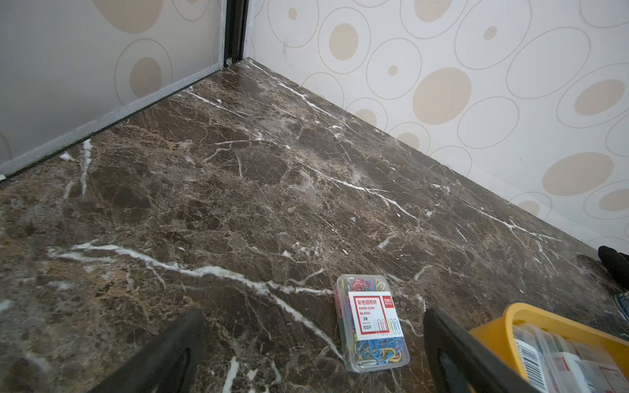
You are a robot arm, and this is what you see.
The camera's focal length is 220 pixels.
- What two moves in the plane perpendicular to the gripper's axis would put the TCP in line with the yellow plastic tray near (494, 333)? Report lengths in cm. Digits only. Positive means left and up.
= (-15.9, -9.8)
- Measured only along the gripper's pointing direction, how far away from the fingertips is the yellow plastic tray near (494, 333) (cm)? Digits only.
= 5.7
